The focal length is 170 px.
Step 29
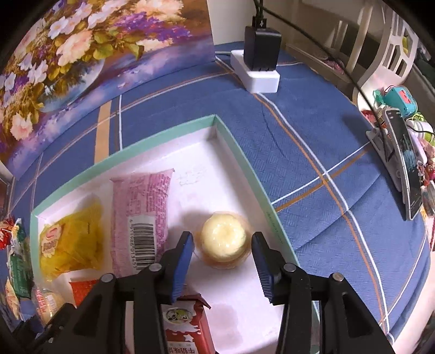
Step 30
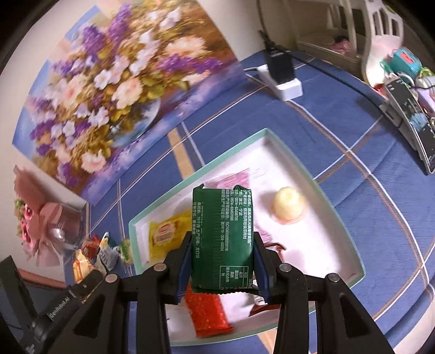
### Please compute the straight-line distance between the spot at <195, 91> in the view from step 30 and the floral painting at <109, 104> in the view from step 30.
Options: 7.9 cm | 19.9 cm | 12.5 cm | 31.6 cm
19.9 cm

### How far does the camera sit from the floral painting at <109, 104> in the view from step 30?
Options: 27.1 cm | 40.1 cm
27.1 cm

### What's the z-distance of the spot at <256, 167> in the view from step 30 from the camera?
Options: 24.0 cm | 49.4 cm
24.0 cm

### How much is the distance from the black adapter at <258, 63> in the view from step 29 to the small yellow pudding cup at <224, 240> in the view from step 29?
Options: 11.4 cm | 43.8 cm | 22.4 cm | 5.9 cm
22.4 cm

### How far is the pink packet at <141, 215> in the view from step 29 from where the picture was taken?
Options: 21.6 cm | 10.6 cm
10.6 cm

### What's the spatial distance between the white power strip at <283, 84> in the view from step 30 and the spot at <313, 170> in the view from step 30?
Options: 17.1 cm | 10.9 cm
17.1 cm

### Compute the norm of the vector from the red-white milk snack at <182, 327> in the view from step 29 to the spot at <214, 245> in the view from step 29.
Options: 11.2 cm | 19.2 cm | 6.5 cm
6.5 cm

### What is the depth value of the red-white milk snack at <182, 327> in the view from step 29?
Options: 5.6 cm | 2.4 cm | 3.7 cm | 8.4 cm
8.4 cm

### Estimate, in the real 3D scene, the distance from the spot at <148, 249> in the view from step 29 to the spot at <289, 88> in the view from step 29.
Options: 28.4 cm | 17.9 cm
28.4 cm

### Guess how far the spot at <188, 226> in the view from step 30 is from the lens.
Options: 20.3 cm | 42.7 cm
20.3 cm

